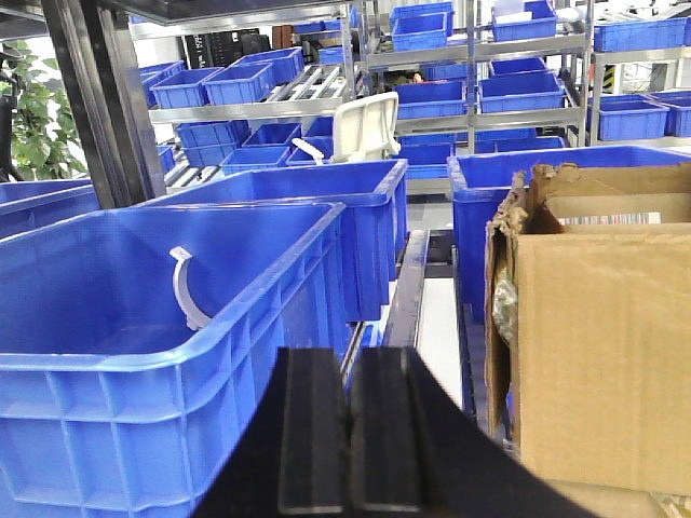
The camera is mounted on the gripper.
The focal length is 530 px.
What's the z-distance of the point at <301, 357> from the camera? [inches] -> Approx. 4.3 inches.
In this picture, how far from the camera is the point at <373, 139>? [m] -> Approx. 2.263 metres.
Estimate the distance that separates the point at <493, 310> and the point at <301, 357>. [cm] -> Approx. 24.0 centimetres.
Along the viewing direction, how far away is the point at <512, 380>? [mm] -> Approx. 342 millimetres.
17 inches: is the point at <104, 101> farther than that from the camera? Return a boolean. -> True
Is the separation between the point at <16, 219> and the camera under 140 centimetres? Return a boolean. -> True
